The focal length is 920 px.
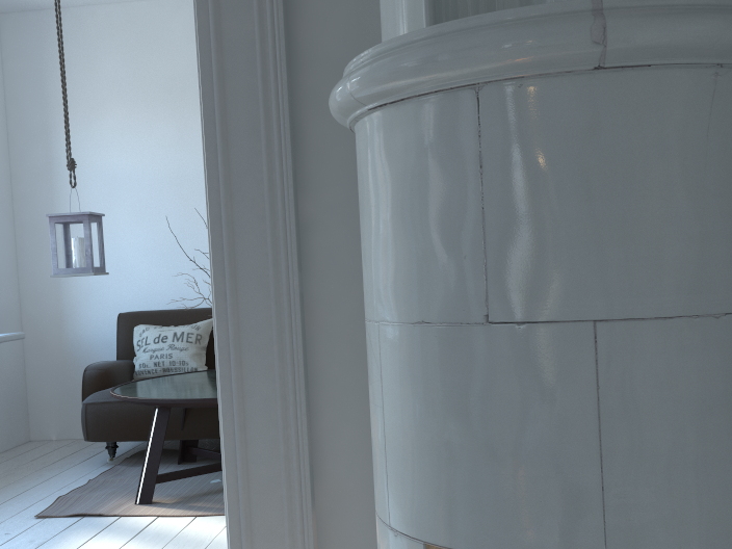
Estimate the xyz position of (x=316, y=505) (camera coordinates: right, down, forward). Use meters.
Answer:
(-0.10, 0.47, 1.85)

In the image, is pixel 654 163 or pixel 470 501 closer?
pixel 654 163

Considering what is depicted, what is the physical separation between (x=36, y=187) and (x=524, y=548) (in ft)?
18.0

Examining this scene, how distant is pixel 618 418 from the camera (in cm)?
117

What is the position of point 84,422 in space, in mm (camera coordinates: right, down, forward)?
(-1567, 826, 5088)

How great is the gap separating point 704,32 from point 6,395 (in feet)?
18.1

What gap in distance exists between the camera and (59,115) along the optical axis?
19.8 ft

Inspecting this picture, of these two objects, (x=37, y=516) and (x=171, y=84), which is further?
(x=171, y=84)

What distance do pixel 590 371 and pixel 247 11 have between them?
103 centimetres

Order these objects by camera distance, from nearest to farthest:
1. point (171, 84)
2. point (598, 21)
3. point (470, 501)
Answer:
point (598, 21) → point (470, 501) → point (171, 84)

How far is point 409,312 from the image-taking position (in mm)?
1314

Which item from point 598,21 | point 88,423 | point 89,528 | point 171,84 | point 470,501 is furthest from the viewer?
point 171,84

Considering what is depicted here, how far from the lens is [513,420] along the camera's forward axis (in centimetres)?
121

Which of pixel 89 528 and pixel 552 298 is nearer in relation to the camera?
pixel 552 298

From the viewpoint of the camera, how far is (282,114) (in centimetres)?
179

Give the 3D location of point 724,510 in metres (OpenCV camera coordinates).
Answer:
(0.46, 0.30, 1.18)

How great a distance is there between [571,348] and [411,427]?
28 cm

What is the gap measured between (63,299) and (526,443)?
17.5ft

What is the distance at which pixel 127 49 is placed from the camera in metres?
5.99

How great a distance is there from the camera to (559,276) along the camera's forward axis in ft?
3.87

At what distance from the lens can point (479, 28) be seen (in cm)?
120

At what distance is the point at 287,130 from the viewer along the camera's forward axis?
1.79 metres

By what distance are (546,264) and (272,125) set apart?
791 millimetres
